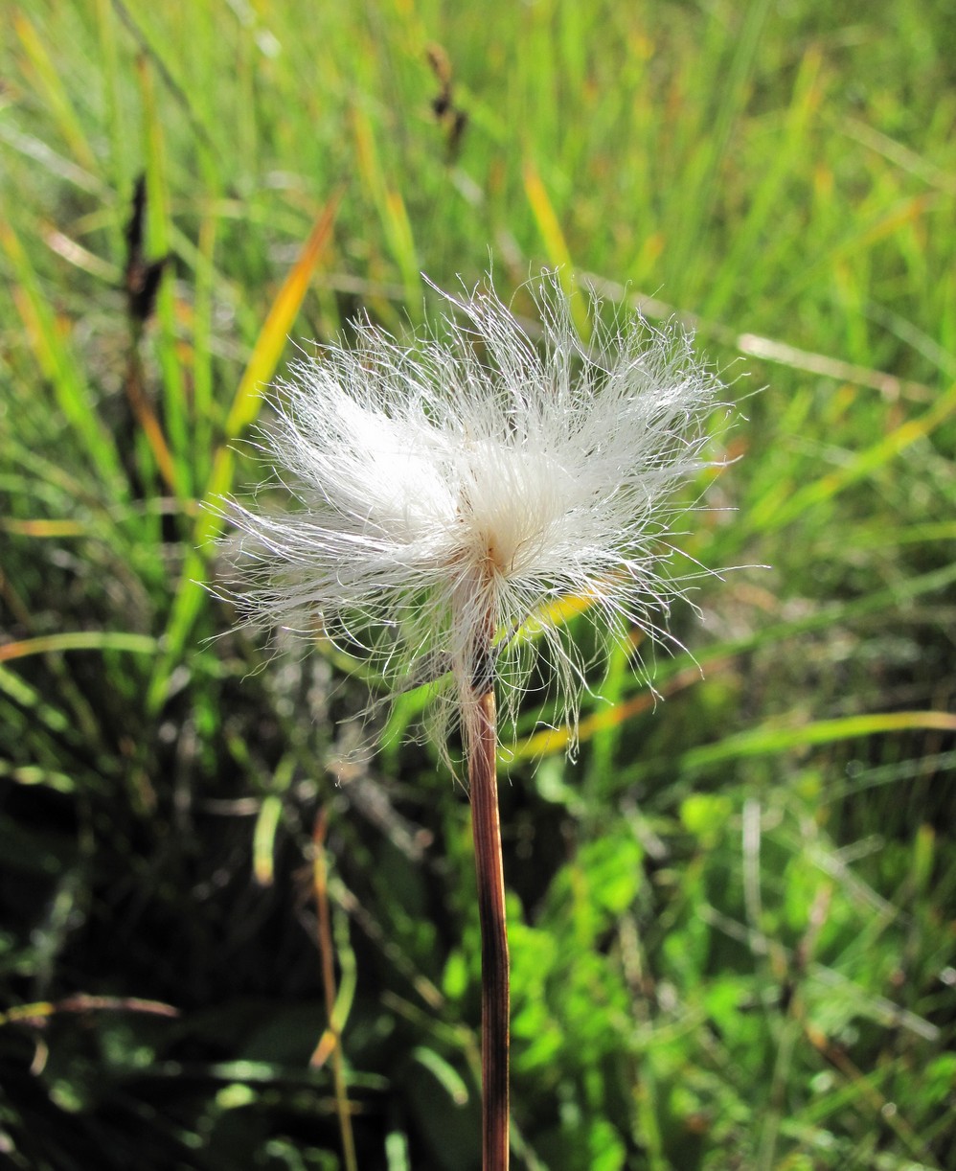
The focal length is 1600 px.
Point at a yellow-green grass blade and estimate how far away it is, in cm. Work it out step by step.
Location: (232, 428)
Opposite edges: (151, 706), (337, 194)
Size in the image = √((337 - 151)² + (706 - 194)²) = 545 px
Physical size ≈ 6.5 cm
Distance = focal length × physical size / size in the image = 1600 × 6.5 / 545 = 19.1 cm
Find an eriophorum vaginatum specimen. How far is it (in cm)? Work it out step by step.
Location: (478, 496)
Opposite edges: (232, 595), (717, 399)
Size in the image = √((717 - 232)² + (595 - 399)²) = 523 px
Physical size ≈ 4.0 cm
Distance = focal length × physical size / size in the image = 1600 × 4.0 / 523 = 12.2 cm
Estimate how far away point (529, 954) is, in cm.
18.3
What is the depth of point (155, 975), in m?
0.20
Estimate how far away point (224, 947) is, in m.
0.20
